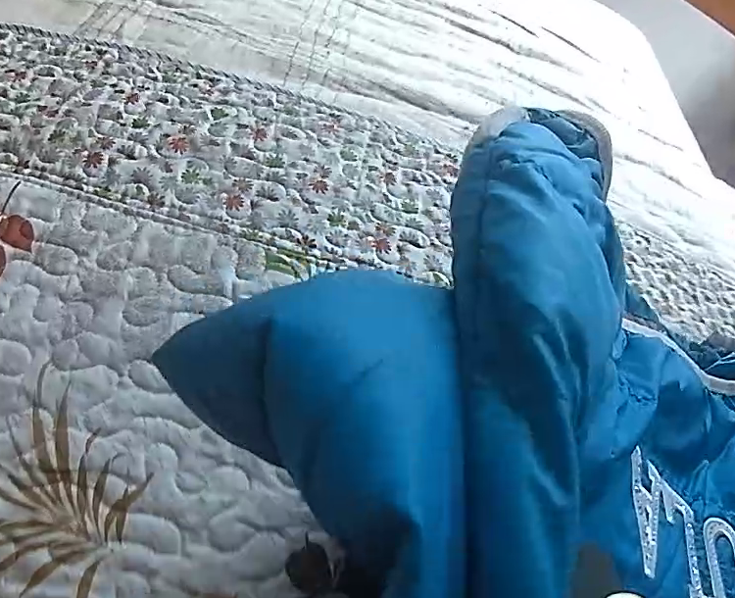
Question: The spot at pixel x=141, y=362 is how far from the camera?
A: 6.4 in
B: 11.2 in
Answer: B

Question: How much distance separates the camera from the spot at pixel x=530, y=594?
A: 1.4 in
B: 0.4 in
C: 2.8 in
D: 0.7 in
Answer: C

Question: What depth would a depth sensor at the camera report for the spot at pixel x=108, y=223?
A: 8.4 in
B: 12.8 in
C: 5.5 in
Answer: B

Question: The spot at pixel x=66, y=409 closer than 4 in to the lens?
A: Yes
B: No
Answer: B

